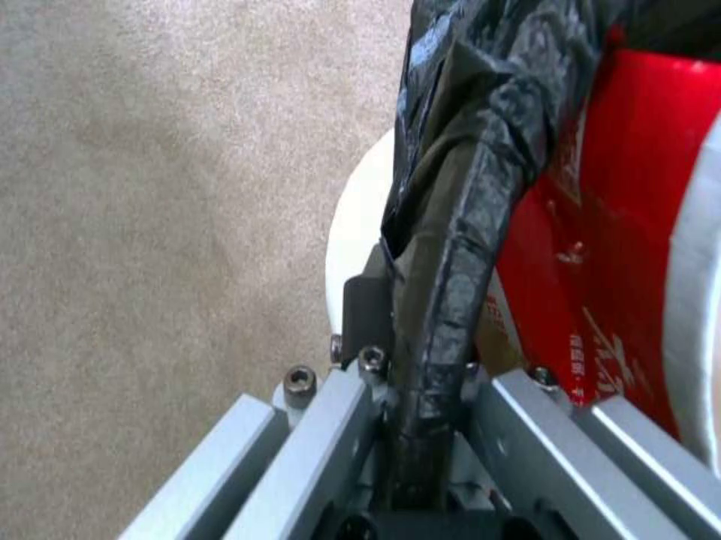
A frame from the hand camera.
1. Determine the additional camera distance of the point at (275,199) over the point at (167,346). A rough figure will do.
110 mm
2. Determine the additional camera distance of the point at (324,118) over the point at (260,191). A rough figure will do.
85 mm
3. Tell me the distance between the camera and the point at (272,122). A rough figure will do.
595 mm
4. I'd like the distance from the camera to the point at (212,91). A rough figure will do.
566 mm
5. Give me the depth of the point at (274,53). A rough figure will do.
633 mm
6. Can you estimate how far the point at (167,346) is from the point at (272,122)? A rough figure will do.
303 mm
